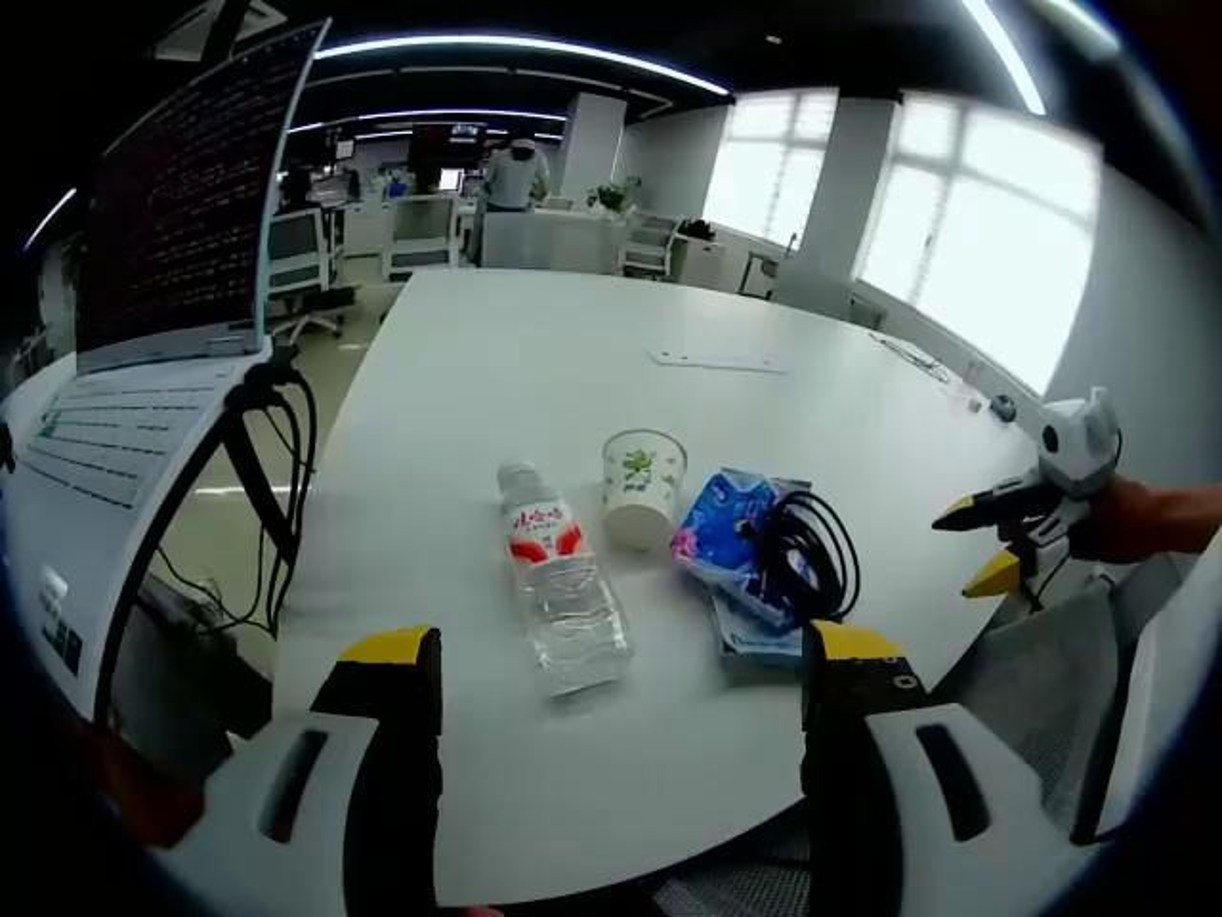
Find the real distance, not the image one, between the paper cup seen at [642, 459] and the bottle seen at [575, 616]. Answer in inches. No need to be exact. Straight-line distance, the paper cup seen at [642, 459] to the bottle seen at [575, 616]: 5 in.
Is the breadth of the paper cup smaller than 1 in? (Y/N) N
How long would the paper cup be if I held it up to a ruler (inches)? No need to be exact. The real-world length of the paper cup comes to approximately 4 in.
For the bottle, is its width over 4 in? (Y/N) N
